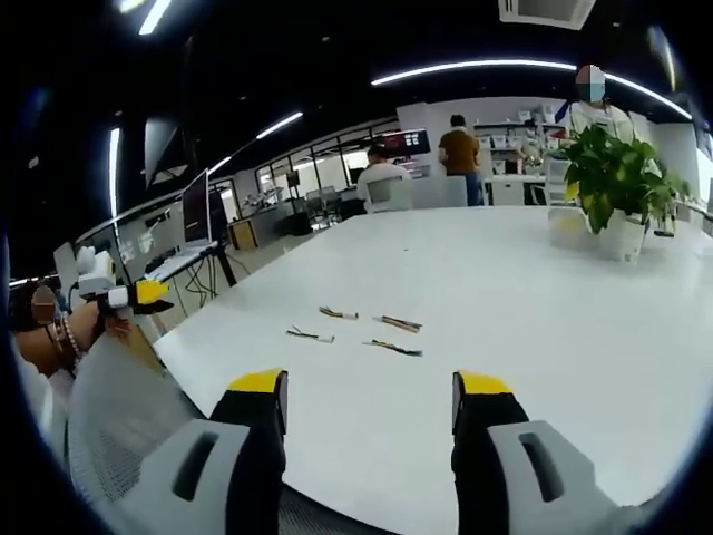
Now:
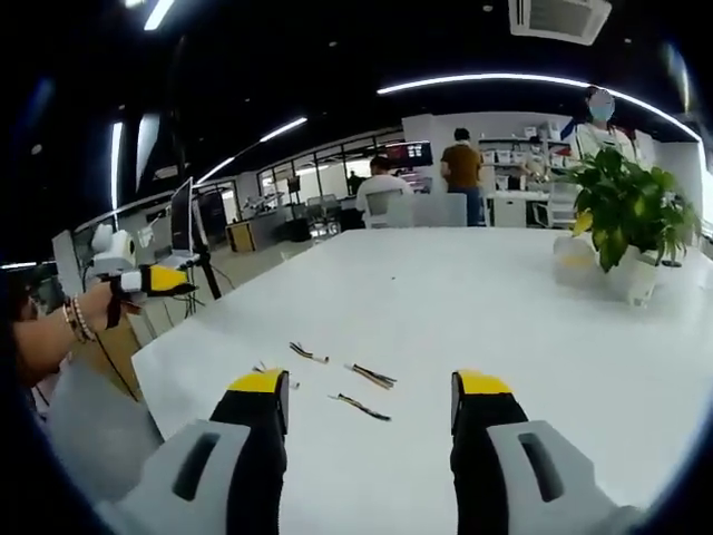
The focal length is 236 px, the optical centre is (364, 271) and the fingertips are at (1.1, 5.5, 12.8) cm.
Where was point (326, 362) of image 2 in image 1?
[356, 318]
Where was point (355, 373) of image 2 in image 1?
[384, 323]
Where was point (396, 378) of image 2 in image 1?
[421, 324]
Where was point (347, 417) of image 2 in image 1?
[382, 357]
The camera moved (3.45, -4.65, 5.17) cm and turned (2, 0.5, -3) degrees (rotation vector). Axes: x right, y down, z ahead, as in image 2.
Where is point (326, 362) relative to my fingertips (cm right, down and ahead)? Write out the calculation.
Same point in image 1: (356, 318)
Lens distortion: too large to triangulate
Estimated depth ≈ 33.7 cm
Right of the camera ≈ -5.7 cm
Down from the camera ≈ 13.9 cm
Offset = (right, down, depth) − fingertips = (-5.7, 13.9, 33.7) − (1.1, 5.5, 12.8) = (-6.8, 8.4, 20.9) cm
Between the fingers? no
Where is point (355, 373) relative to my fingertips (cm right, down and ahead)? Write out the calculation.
Same point in image 1: (384, 323)
Lens distortion: too large to triangulate
Estimated depth ≈ 31.0 cm
Right of the camera ≈ -1.3 cm
Down from the camera ≈ 14.3 cm
Offset = (right, down, depth) − fingertips = (-1.3, 14.3, 31.0) − (1.1, 5.5, 12.8) = (-2.4, 8.8, 18.2) cm
Between the fingers? no
